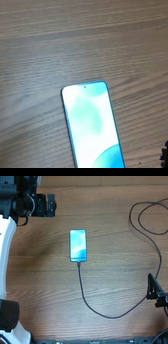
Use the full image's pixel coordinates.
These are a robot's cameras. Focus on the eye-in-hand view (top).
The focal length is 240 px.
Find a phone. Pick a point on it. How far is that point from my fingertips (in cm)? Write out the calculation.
Where the fingertips would meet: at (50, 153), depth ≈ 9.5 cm
Phone: at (94, 135), depth ≈ 36.3 cm
Ahead = object depth - fingertip depth = 36.3 - 9.5 = 26.8 cm
Right of the fingertips ≈ 6.4 cm
Down from the fingertips ≈ 6.7 cm
Distance = sqrt(ahead^2 + right^2 + down^2) = sqrt(26.8^2 + 6.4^2 + 6.7^2) = 28.4 cm
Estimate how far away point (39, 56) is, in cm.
38.1
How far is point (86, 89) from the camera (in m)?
0.374
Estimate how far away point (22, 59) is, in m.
0.375
